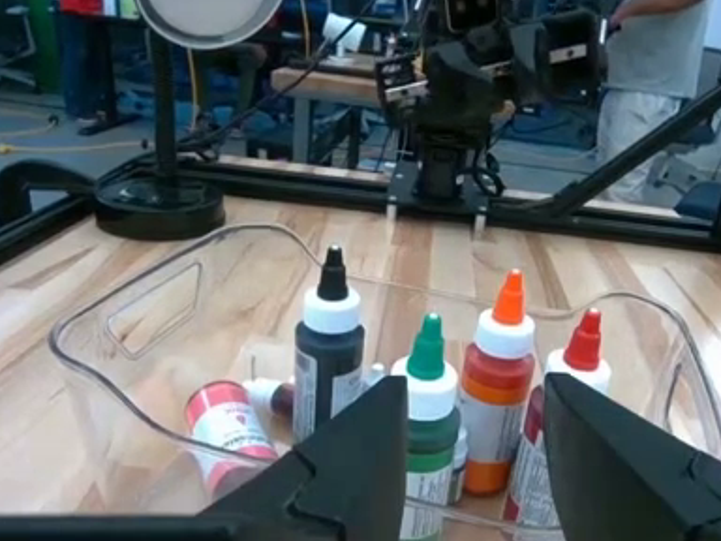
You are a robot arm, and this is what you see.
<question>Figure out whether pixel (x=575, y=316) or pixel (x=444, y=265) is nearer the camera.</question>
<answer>pixel (x=575, y=316)</answer>
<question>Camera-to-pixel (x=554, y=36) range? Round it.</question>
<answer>approx. 50 cm</answer>
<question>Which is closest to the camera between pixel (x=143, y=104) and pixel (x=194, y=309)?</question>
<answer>pixel (x=194, y=309)</answer>
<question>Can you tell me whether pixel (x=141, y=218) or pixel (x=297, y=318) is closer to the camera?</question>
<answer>pixel (x=297, y=318)</answer>
